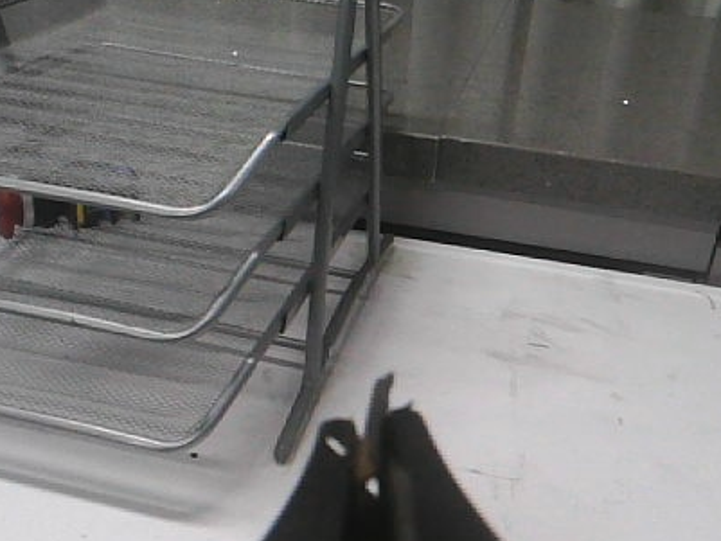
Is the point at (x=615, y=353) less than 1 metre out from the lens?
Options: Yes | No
Yes
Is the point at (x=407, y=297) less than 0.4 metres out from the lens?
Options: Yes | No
No
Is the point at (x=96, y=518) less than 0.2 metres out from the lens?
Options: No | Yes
No
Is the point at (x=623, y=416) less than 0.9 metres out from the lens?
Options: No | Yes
Yes
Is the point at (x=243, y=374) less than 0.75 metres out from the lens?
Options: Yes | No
Yes
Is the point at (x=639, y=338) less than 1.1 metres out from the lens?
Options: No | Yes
Yes
